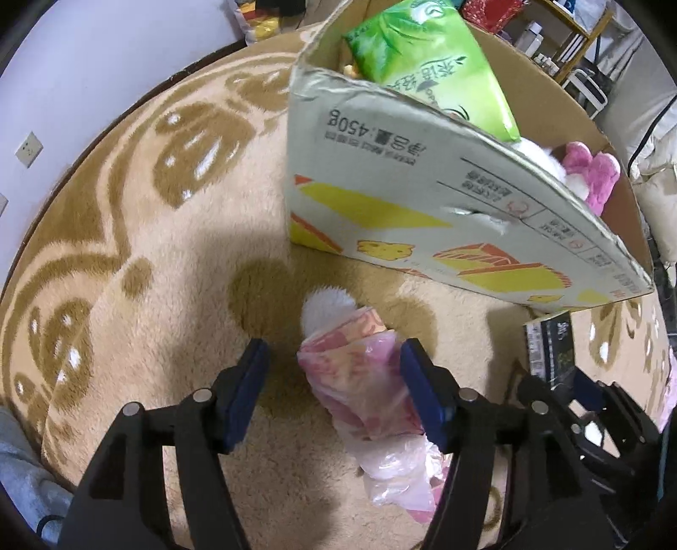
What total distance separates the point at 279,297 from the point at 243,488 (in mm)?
112

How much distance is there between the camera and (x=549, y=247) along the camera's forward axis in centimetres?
8.0

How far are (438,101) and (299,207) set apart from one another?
2.72 inches

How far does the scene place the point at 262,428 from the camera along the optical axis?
0.373 ft

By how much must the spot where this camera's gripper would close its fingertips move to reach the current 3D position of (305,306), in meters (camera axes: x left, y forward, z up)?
(0.015, 0.007, 0.019)

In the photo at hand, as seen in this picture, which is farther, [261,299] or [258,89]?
[258,89]

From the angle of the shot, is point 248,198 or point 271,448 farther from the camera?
point 248,198

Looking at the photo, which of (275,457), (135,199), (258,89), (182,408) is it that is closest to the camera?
(182,408)

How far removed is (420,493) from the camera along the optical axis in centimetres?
9.3

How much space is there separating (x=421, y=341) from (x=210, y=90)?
0.276 meters

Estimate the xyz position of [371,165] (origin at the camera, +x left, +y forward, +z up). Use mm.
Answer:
(-10, 69, 31)

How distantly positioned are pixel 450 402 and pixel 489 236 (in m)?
0.063

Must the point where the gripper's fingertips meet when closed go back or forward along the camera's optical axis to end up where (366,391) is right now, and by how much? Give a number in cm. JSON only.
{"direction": "back", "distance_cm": 2.5}

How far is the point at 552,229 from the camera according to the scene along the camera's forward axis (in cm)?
6.9

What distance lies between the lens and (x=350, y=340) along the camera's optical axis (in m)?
0.116

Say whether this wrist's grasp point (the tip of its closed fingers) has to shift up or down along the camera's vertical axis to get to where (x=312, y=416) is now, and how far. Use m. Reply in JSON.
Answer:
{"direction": "down", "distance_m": 0.038}

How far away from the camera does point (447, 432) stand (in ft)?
0.210

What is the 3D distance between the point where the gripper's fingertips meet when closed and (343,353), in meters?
0.019

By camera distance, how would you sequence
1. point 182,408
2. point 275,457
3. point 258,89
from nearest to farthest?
point 182,408, point 275,457, point 258,89

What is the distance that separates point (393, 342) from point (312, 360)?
0.124 feet

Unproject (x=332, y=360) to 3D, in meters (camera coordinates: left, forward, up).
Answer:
(0.001, 0.110, -0.037)

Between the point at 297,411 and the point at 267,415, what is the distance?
15 mm

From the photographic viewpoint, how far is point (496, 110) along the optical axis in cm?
6.3

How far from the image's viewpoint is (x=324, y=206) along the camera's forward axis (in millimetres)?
99

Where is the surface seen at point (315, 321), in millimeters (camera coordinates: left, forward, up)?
(10, 136, -24)

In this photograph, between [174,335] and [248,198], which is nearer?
[174,335]

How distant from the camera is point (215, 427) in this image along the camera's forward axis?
64 millimetres
